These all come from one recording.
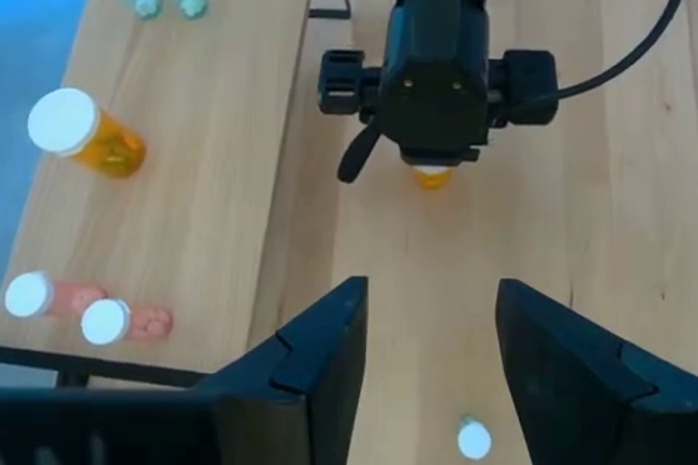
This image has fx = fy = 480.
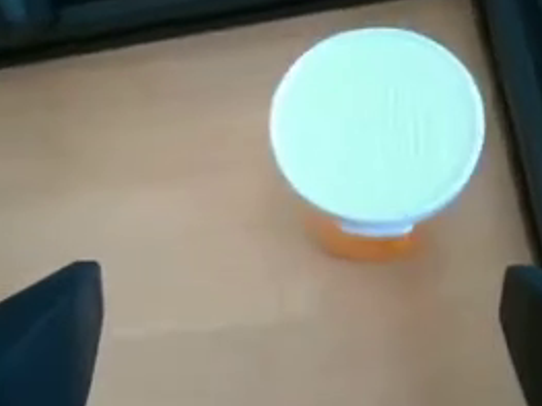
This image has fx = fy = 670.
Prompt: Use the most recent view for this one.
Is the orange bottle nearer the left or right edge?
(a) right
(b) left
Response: (a)

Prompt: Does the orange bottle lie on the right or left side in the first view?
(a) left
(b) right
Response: (a)

